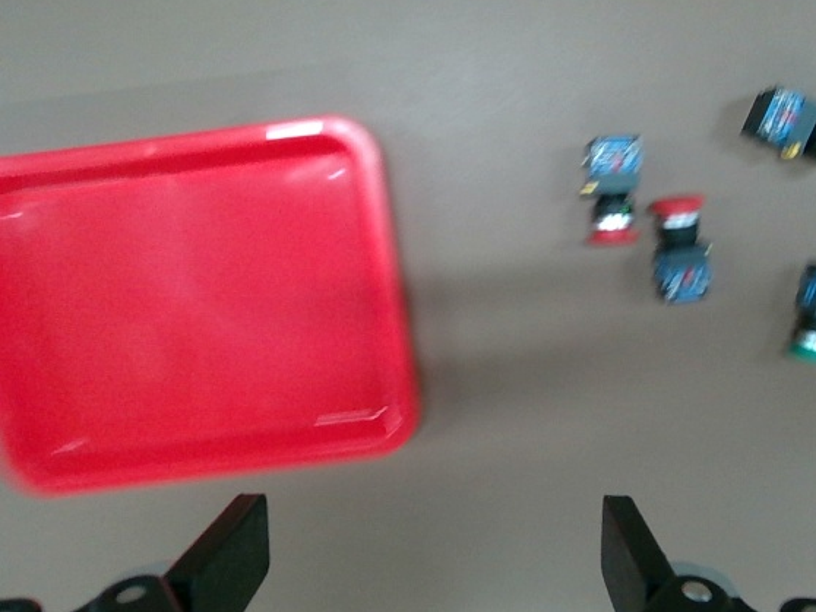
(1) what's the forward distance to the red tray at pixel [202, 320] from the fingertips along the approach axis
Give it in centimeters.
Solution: 30.3
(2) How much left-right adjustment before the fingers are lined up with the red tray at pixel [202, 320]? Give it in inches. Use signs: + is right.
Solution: -8.4
